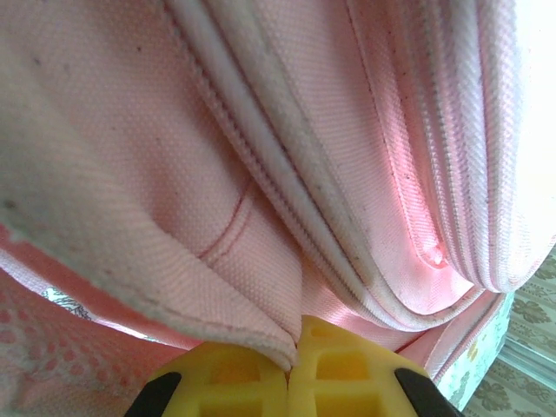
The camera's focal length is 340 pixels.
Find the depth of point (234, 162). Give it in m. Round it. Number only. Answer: 0.06
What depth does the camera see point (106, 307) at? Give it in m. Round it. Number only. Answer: 0.07
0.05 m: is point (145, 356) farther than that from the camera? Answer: yes
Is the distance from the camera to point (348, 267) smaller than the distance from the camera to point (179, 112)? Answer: no
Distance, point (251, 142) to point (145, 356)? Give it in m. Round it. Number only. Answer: 0.06
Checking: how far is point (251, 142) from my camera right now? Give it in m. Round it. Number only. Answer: 0.06
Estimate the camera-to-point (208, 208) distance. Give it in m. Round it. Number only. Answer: 0.06
